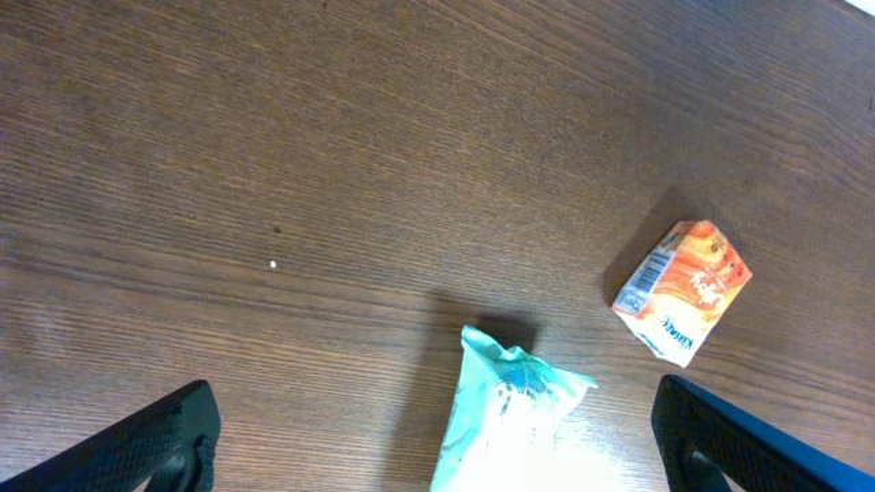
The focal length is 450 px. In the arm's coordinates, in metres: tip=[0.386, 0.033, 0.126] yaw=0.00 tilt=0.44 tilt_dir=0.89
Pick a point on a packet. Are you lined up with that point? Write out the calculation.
Packet: pixel (676, 295)
Where the gripper would land: (360, 281)
Offset right in the image ≈ 0.179 m
Offset up in the image ≈ -0.013 m
Image right, in the arm's axes = (cos(yaw), sin(yaw)) = (cos(0.00), sin(0.00)) = (1.000, 0.000)
Image up, in the arm's axes = (-sin(yaw), cos(yaw)) = (0.000, 1.000)
Move = offset right * image right + offset up * image up = 0.179 * (1.000, 0.000) + (-0.013) * (0.000, 1.000) = (0.179, -0.013) m
Target = tip + move = (0.386, 0.033) + (0.179, -0.013) = (0.565, 0.020) m
Distance to move = sqrt(0.179^2 + (-0.013)^2) = 0.179 m
Lined up (within 0.02 m)? 0.179 >= 0.02, so no
